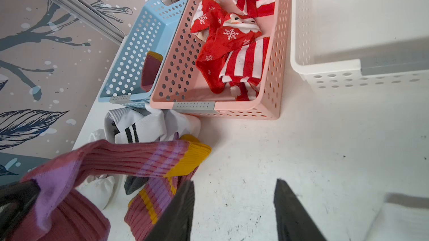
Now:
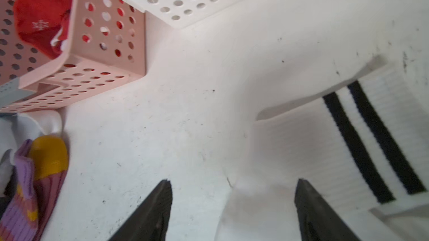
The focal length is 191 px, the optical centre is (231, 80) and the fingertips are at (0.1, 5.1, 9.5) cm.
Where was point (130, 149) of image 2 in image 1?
[256, 173]
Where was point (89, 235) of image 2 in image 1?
[210, 225]
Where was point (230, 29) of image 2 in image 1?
[369, 109]
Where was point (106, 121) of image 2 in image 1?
[237, 142]
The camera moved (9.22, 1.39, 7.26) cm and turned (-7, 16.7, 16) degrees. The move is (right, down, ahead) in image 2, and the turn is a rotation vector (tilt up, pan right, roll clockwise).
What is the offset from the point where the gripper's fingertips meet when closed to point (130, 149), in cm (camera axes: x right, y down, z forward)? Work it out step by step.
Same point in image 1: (256, 173)
Lens distortion: small
Corrected for the turn = (256, 173) rotated by (7, -16.7, -16) degrees = (221, 143)
Parallax in x = 221 − 130 = 91 px
Pixels from centre = 221 − 231 = -10 px
Depth = (focal length × move right − pixels from centre × move ahead) ÷ parallax = (191 × 9.22 − (-10) × 7.26) ÷ 91 = (1761.02 − (-72.6)) ÷ 91 = 1833.62 ÷ 91 = 20.1 cm
Right of the camera ≈ -10.7 cm
Down from the camera ≈ 6.8 cm
Offset = (right, down, depth) − fingertips = (-10.7, 6.8, 20.1) − (0.1, 5.1, 9.5) = (-10.8, 1.7, 10.6) cm
Between the fingers? no
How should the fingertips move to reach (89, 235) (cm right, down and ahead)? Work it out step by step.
Same point in image 1: (210, 225)
Lens distortion: small
Corrected for the turn = (210, 225) rotated by (7, -16.7, -16) degrees = (193, 204)
Parallax in x = 193 − 89 = 104 px
Pixels from centre = 193 − 231 = -38 px
Depth = (focal length × move right − pixels from centre × move ahead) ÷ parallax = (191 × 9.22 − (-38) × 7.26) ÷ 104 = (1761.02 − (-275.88)) ÷ 104 = 2036.9 ÷ 104 = 19.6 cm
Right of the camera ≈ -14.7 cm
Down from the camera ≈ 14.8 cm
Offset = (right, down, depth) − fingertips = (-14.7, 14.8, 19.6) − (0.1, 5.1, 9.5) = (-14.8, 9.7, 10.1) cm
Between the fingers? no
